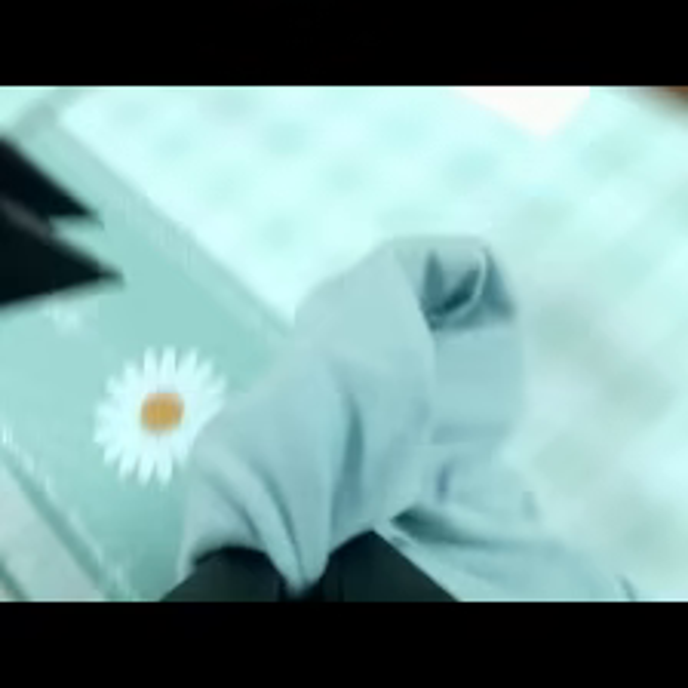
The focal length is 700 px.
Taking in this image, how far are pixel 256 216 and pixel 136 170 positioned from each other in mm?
149

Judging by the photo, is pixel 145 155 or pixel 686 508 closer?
pixel 686 508

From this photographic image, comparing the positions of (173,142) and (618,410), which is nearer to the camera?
(618,410)

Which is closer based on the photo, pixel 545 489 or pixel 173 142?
pixel 545 489

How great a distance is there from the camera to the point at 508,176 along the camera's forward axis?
0.61 meters

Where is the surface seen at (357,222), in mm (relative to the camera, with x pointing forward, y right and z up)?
(639, 54, 145)

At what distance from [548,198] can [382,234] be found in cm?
14.2

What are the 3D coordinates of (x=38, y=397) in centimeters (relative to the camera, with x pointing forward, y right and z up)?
(63.3, -23.4, -1.4)

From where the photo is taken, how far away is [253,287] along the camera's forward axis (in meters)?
0.64

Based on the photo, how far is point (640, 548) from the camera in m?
0.48

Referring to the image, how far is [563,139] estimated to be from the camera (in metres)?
0.61

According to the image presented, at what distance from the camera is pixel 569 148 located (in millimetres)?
605

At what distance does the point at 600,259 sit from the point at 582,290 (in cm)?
3.0

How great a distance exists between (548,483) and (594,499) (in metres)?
0.03

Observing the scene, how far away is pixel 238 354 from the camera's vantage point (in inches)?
23.50

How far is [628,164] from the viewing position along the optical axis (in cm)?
58.8

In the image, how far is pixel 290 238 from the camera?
2.131 feet

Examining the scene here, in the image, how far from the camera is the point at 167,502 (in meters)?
0.56

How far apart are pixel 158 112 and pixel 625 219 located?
1.539 ft

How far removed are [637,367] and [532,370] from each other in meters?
0.07

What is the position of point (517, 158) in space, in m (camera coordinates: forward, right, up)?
(0.614, 0.190, 0.195)
